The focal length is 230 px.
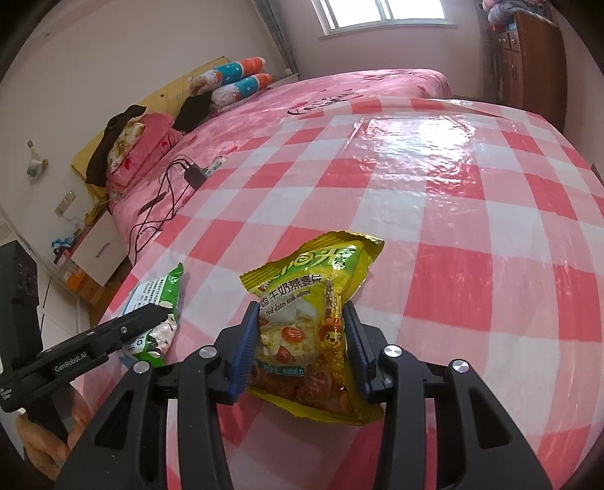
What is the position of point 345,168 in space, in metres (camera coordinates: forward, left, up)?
(0.241, -0.045, 0.089)

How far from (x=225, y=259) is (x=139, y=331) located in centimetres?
10.4

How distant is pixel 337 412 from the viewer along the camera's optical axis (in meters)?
0.08

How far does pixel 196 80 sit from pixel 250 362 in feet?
7.32

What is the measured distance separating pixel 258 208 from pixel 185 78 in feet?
7.95

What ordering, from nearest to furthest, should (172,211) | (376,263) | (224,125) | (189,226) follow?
(376,263) < (189,226) < (172,211) < (224,125)

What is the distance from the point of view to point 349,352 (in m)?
0.09

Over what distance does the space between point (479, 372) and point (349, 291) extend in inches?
3.45

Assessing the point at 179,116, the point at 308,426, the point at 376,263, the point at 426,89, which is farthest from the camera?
the point at 179,116

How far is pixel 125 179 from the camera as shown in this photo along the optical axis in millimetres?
1169

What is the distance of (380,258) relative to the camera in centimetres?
15.4

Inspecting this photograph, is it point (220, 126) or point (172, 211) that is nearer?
point (172, 211)

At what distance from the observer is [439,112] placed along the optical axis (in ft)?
0.90

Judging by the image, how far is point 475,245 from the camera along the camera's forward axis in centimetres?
13.1

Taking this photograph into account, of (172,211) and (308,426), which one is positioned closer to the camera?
(308,426)

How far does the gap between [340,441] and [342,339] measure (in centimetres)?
6.1

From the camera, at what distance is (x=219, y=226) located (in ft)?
0.82

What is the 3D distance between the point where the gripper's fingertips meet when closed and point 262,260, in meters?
0.08

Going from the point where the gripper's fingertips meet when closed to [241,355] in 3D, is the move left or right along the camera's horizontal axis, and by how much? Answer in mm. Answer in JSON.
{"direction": "left", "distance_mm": 24}

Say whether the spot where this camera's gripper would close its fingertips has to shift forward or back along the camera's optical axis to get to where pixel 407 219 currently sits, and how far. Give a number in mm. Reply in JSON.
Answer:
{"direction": "forward", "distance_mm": 38}

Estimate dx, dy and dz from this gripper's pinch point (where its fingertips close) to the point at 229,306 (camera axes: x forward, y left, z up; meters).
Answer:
(0.041, 0.059, -0.007)

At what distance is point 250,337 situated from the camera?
9.3 cm

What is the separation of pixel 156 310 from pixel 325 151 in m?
0.26

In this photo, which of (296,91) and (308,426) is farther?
(296,91)

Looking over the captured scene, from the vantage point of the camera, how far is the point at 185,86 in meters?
1.64

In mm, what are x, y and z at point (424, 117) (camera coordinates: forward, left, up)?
(273, -180, 199)

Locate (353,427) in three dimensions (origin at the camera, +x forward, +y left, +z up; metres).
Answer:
(0.091, -0.025, -0.091)
